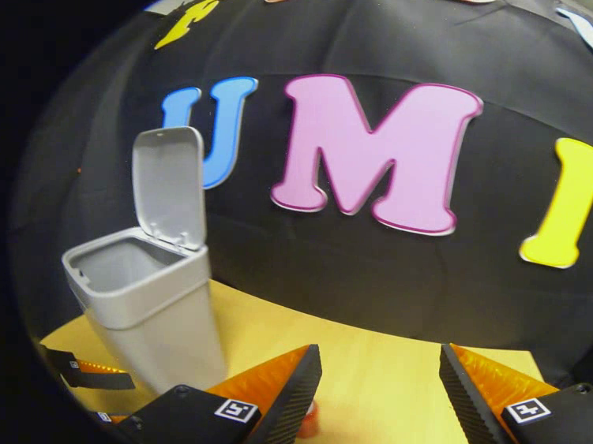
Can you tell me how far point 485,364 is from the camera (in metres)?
0.079

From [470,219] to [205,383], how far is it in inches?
22.85

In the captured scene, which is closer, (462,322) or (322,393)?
(322,393)

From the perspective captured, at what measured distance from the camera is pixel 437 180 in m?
0.372

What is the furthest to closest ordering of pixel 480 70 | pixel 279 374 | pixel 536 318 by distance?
1. pixel 536 318
2. pixel 480 70
3. pixel 279 374

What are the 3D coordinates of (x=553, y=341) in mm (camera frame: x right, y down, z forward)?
(632, 352, 319)

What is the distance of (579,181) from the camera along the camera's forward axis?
0.241 meters

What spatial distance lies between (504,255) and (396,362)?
354mm

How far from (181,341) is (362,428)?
1.084 feet

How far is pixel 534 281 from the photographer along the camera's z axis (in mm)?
331

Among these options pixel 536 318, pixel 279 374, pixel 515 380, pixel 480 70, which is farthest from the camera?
pixel 536 318

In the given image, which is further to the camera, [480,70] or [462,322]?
[462,322]

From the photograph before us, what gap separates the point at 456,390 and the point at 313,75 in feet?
1.763

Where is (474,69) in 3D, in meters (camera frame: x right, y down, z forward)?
(0.278, -0.329, 0.288)

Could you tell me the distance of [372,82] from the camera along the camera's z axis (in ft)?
1.227

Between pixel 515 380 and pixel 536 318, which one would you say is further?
pixel 536 318

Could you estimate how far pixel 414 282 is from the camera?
0.457 metres

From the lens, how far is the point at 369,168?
16.41 inches

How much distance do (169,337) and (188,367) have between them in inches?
3.21

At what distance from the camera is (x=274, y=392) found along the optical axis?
8.9 centimetres

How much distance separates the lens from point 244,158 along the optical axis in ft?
1.732

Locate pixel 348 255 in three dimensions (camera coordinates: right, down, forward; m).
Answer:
(0.104, 0.076, 0.499)

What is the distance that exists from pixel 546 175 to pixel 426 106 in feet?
0.870
